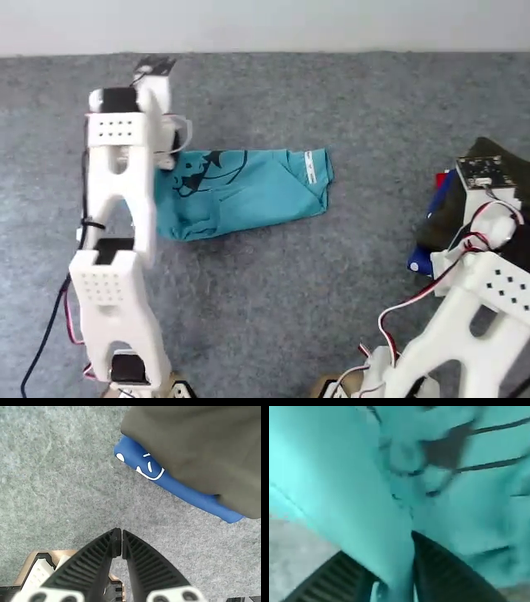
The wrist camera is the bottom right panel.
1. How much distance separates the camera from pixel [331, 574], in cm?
approx. 10.7 centimetres
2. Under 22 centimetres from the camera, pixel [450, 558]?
yes
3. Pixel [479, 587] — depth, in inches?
approx. 3.9 inches
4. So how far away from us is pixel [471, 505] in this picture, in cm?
approx. 17.7 centimetres
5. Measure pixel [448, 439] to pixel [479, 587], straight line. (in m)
approx. 0.089 metres
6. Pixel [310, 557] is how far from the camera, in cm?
approx. 20.9 centimetres
